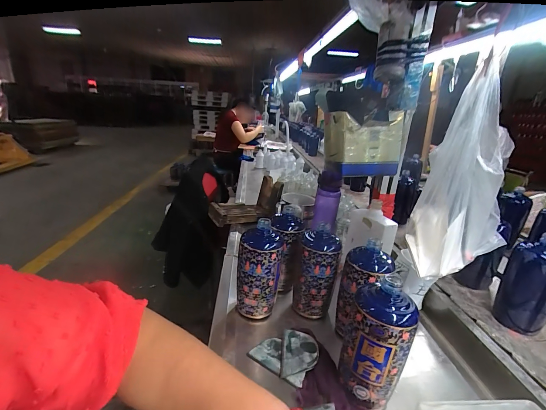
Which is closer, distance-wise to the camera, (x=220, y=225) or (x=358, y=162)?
(x=358, y=162)

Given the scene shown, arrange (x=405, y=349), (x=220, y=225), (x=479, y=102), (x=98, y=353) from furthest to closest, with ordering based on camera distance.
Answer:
(x=220, y=225) → (x=479, y=102) → (x=405, y=349) → (x=98, y=353)

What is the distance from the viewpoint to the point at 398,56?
604 mm

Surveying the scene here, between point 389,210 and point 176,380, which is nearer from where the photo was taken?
point 176,380

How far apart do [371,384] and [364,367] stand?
1.05 inches

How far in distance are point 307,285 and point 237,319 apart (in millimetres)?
153

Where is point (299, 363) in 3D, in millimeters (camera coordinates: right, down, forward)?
(41, 247, 428)

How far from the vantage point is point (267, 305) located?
1.718ft

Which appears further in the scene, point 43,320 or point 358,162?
point 358,162

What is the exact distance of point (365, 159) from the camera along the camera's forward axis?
60.8 centimetres

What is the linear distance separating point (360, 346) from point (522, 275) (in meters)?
0.413

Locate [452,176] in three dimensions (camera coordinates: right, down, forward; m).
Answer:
(0.282, -0.044, 0.434)

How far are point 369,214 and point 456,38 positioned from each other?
5.008ft

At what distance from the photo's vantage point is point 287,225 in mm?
581

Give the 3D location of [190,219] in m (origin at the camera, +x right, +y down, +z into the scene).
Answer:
(-0.405, 0.072, 1.350)

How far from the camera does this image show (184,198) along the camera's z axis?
53.25 inches

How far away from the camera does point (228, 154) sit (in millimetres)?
2611

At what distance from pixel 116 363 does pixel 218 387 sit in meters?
0.095

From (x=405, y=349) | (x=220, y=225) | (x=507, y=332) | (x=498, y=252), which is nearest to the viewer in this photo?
(x=405, y=349)

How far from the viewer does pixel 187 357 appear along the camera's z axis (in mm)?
260

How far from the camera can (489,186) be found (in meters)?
0.449

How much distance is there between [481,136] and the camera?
423 millimetres

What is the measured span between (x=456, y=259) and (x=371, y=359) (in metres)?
0.277
